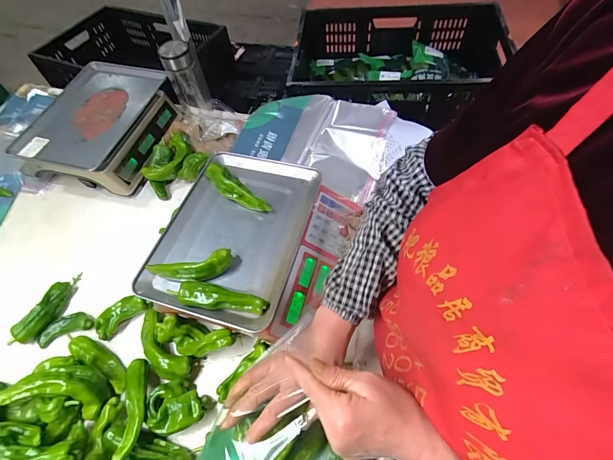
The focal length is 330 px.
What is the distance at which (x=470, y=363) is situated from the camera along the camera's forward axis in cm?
26.0

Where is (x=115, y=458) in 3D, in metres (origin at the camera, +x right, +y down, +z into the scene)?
(-0.271, 0.323, 0.466)

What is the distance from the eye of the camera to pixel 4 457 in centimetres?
48.3

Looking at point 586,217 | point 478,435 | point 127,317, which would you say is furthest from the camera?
point 127,317

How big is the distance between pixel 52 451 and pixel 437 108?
115.0 centimetres

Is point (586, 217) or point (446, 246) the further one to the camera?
point (446, 246)

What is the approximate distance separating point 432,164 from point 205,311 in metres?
0.386

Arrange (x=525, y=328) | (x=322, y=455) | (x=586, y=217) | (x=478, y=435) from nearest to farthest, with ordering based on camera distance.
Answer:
(x=586, y=217), (x=525, y=328), (x=478, y=435), (x=322, y=455)

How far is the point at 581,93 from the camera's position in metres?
0.221

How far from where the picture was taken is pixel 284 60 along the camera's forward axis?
1812mm

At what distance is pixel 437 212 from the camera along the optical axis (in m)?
0.315

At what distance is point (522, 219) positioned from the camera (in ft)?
0.779

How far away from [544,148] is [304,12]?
1.205 metres

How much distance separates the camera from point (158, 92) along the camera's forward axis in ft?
3.086

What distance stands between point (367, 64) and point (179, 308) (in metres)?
1.144

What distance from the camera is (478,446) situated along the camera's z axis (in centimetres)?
24.9

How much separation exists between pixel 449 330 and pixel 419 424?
9.1cm

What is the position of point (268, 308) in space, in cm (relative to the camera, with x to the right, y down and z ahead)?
(-6.0, 12.2, 51.1)

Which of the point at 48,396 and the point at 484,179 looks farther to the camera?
the point at 48,396

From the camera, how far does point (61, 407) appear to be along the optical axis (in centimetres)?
51.7

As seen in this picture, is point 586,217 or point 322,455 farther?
point 322,455

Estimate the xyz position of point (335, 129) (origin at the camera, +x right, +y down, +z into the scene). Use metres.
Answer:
(0.075, -0.257, 0.844)

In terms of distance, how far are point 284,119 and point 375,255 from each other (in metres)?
0.530
